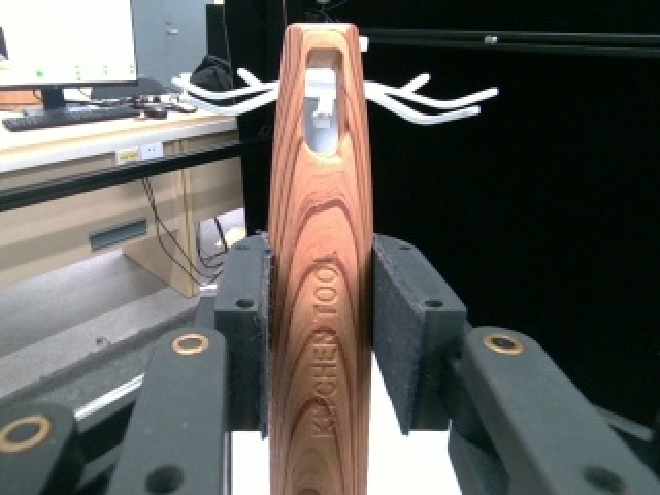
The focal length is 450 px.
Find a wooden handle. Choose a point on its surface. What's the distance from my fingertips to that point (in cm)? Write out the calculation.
Where the fingertips would meet: pixel (310, 277), depth ≈ 11.4 cm
Wooden handle: pixel (322, 184), depth ≈ 9.7 cm
Forward = object depth - fingertip depth = 9.7 - 11.4 = -1.7 cm
Right of the fingertips ≈ 0.1 cm
Down from the fingertips ≈ -2.1 cm
Straight-line distance = √(forward² + right² + down²) = √((-1.7)² + 0.1² + (-2.1)²) = 2.7 cm
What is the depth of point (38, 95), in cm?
162.8
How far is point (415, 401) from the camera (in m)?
0.080
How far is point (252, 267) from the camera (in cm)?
9.2
